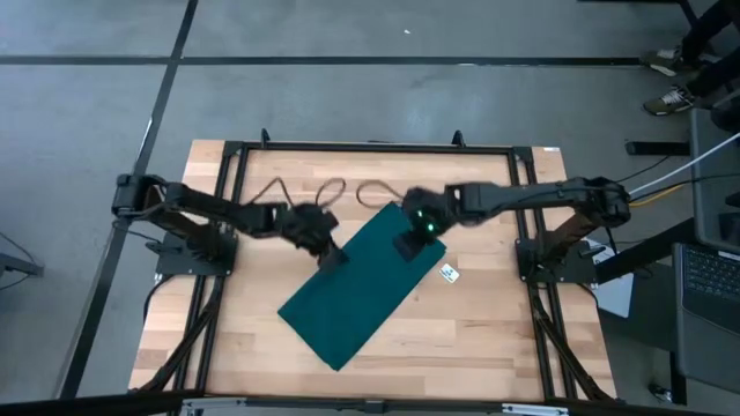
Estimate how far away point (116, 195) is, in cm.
68.0
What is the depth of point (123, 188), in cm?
68.3
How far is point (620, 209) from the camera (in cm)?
66.5
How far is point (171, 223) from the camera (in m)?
0.788
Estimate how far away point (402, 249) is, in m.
0.799
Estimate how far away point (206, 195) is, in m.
0.738
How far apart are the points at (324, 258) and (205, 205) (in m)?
0.276
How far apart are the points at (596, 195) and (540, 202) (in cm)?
11.9
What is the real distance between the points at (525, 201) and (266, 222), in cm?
53.6
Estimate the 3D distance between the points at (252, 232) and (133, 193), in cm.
23.7
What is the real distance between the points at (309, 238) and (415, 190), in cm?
28.8
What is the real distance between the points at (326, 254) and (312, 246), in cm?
6.1
